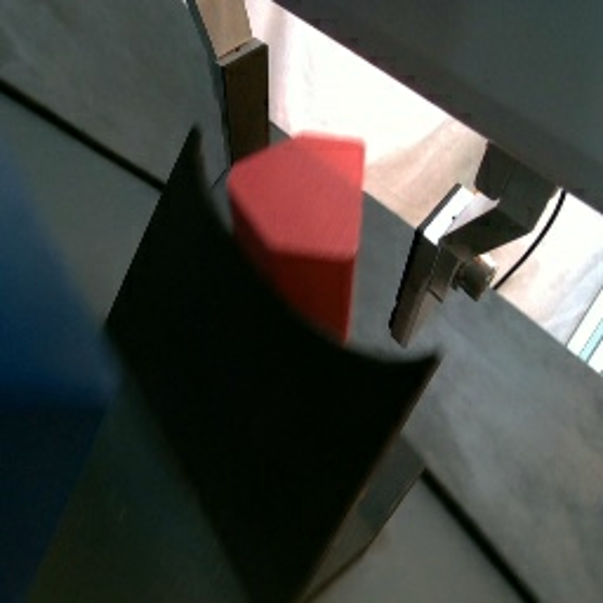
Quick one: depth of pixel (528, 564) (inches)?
10.3 in
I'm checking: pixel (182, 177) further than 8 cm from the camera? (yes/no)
Yes
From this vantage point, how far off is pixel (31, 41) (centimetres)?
32.1 cm
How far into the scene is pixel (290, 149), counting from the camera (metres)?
0.144 m
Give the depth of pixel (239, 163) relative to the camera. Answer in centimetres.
14.0 cm
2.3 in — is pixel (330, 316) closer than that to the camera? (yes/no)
No
